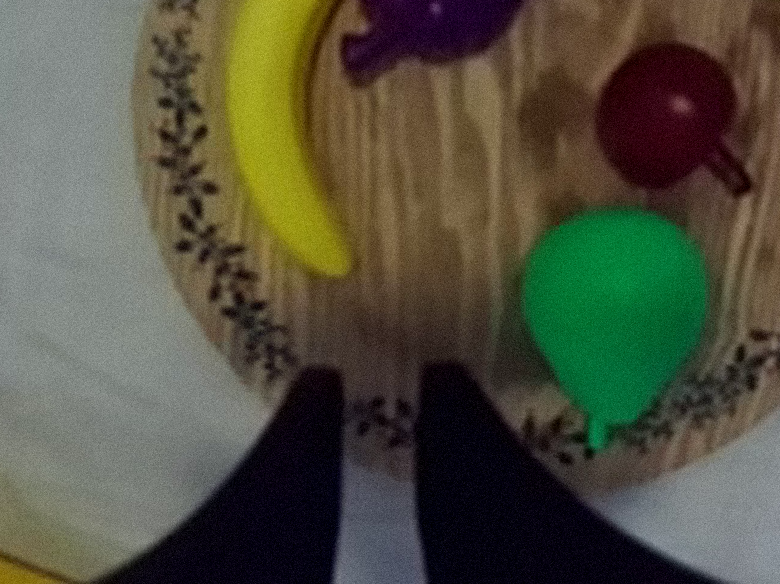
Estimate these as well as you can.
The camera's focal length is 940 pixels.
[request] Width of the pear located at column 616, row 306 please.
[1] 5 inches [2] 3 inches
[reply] [2] 3 inches
